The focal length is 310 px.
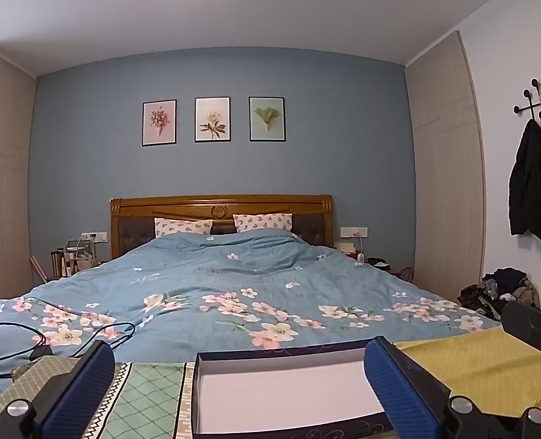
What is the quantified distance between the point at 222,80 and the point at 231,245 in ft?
4.80

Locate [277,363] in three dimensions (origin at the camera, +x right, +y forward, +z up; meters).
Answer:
(0.013, 0.425, -0.212)

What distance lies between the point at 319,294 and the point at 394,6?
207.8cm

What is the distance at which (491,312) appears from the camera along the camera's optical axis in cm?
136.2

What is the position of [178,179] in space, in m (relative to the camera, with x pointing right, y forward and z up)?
(-0.746, 2.463, 0.341)

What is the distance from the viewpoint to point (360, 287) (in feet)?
4.23

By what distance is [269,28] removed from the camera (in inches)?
87.44

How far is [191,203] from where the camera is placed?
2.40 m

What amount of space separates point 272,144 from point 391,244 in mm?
1376

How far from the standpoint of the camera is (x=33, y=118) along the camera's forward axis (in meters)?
2.27

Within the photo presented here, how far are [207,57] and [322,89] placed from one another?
41.42 inches

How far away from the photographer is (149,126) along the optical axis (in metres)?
2.42

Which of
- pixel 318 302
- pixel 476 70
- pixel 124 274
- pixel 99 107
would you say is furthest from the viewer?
pixel 99 107

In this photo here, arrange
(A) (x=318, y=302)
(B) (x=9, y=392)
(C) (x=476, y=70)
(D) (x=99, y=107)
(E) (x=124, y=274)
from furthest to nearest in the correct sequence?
(D) (x=99, y=107) > (C) (x=476, y=70) > (E) (x=124, y=274) > (A) (x=318, y=302) > (B) (x=9, y=392)

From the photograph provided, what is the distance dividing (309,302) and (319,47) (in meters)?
2.40

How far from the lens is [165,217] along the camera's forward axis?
2343 mm

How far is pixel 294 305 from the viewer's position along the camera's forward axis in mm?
1034

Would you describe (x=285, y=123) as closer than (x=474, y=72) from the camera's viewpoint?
No

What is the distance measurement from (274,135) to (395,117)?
1196mm

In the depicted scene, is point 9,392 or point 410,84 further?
point 410,84

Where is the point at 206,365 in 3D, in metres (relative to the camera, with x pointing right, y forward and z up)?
(-0.090, 0.405, -0.209)

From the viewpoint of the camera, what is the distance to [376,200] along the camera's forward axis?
267.6 centimetres

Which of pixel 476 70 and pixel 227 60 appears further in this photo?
pixel 227 60
